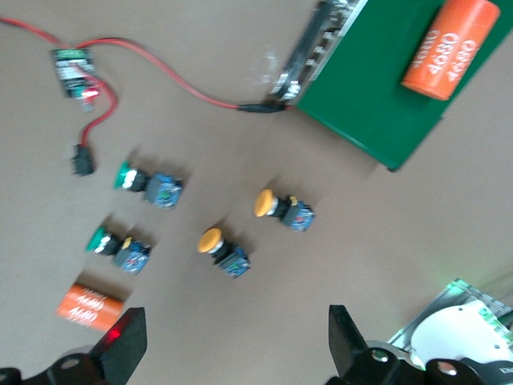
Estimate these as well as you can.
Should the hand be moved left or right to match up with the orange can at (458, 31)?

right

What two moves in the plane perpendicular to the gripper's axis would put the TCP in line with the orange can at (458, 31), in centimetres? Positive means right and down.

(19.3, -20.2)

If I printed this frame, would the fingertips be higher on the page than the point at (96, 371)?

yes

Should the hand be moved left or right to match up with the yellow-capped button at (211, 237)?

left

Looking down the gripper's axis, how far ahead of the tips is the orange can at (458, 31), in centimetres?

13.7

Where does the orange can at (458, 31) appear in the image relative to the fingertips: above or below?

above

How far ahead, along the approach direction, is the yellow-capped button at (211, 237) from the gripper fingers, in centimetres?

27.5

